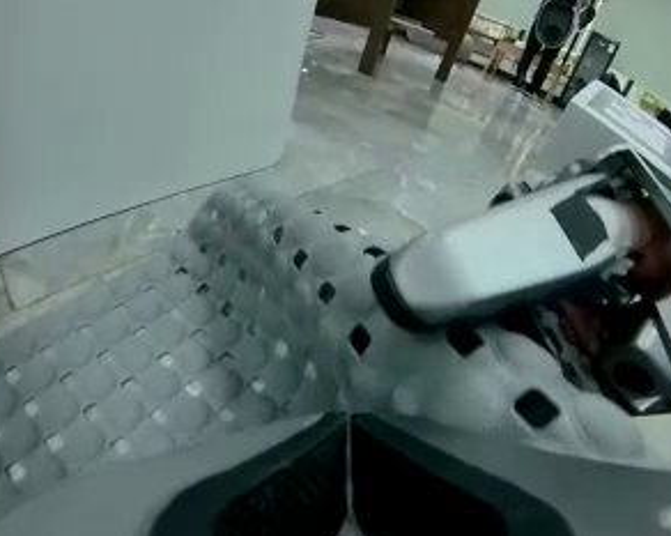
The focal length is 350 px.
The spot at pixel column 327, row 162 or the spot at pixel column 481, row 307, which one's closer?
The spot at pixel column 481, row 307.

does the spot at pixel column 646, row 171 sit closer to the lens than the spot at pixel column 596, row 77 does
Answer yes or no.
Yes.

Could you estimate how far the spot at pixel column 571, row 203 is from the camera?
0.100m.

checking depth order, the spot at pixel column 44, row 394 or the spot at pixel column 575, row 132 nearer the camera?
The spot at pixel column 575, row 132.

